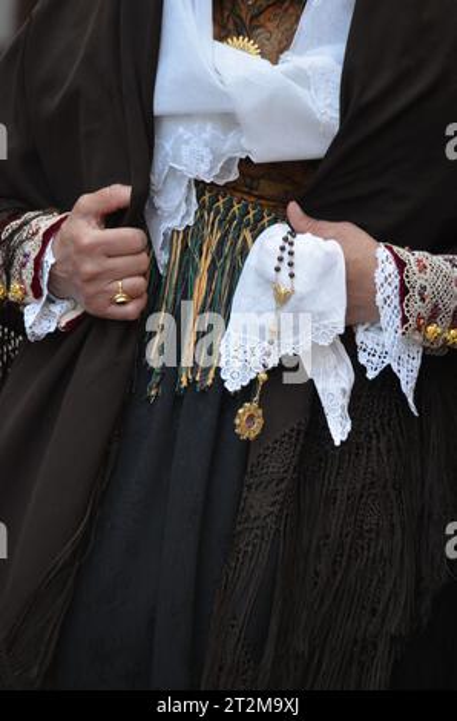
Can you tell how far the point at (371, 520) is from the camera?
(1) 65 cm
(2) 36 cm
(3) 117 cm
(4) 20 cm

(3)

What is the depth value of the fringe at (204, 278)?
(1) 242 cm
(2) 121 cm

(2)

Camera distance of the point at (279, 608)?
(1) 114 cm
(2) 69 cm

(1)

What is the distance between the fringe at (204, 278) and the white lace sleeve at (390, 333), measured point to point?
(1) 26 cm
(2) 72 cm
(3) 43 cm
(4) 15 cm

(4)

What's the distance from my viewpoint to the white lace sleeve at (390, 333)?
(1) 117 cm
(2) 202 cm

(1)

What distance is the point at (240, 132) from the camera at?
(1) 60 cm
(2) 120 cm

(2)

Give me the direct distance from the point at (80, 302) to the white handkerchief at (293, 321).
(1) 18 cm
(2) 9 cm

(1)

